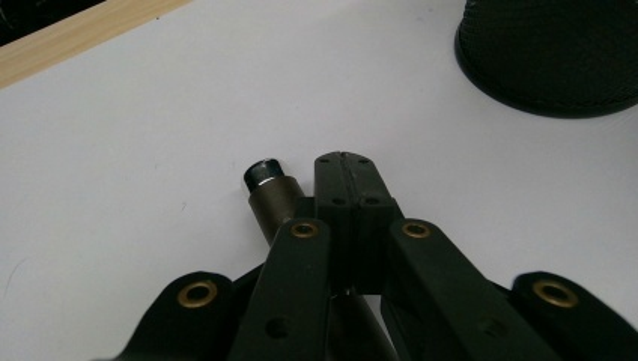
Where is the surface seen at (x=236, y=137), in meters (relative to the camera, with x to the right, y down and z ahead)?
(-0.037, -0.020, 0.148)

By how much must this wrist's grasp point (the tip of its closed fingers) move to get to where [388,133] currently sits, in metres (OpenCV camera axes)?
(0.020, -0.022, 0.027)

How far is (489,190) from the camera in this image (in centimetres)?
12.0

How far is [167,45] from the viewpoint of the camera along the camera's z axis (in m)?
0.190

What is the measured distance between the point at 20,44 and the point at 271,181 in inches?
11.09

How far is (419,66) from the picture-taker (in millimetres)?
155

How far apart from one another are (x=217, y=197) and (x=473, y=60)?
0.408ft

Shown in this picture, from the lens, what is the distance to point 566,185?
11.7 cm

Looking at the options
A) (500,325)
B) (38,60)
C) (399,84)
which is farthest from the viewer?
(38,60)

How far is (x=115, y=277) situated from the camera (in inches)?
4.84

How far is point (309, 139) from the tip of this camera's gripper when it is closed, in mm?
39

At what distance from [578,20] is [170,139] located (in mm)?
164

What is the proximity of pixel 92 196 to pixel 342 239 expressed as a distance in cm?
12.4

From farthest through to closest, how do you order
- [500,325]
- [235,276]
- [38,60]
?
[38,60]
[235,276]
[500,325]

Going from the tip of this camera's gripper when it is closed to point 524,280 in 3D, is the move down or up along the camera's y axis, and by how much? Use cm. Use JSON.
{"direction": "down", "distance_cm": 1.7}

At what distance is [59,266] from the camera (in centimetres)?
12.8

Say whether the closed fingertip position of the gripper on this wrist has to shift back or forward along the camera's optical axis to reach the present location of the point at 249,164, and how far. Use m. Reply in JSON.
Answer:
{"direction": "forward", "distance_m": 0.029}

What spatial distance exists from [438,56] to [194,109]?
12.1 cm

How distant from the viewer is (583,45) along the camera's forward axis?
109 mm

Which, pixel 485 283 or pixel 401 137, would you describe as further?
pixel 401 137

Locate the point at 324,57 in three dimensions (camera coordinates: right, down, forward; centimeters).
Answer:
(0.3, -6.3, 16.7)

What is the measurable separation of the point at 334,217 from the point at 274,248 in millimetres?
19

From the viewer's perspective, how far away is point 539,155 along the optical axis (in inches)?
4.88

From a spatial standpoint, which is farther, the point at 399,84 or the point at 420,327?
the point at 399,84

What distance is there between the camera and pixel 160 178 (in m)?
0.143

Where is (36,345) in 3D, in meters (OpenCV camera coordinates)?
(-0.099, 0.058, 0.114)
